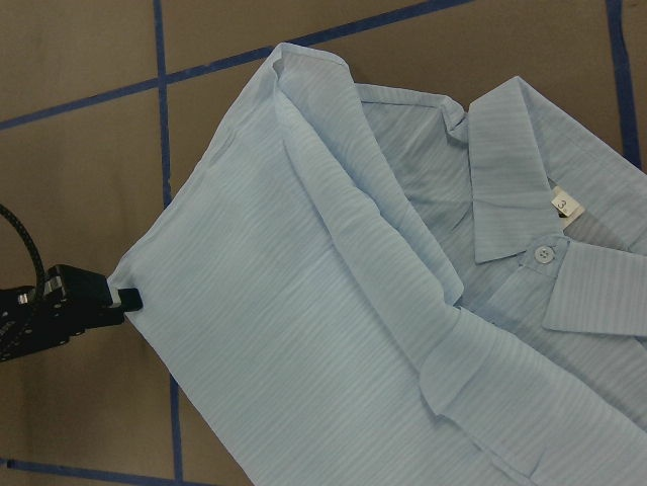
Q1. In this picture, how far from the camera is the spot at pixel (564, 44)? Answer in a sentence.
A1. I'd estimate 33.4 centimetres.

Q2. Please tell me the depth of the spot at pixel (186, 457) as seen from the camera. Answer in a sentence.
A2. It's roughly 44.0 centimetres from the lens.

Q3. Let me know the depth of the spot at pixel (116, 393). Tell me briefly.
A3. Somewhere near 47.4 centimetres.

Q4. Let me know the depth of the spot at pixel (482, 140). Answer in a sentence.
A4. I'd say 34.6 centimetres.

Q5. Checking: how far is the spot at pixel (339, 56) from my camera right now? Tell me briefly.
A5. Roughly 39.8 centimetres.

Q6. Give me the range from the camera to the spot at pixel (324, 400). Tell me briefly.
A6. Close to 38.7 centimetres.

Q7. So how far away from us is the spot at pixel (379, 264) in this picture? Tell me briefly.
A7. Looks like 36.7 centimetres.

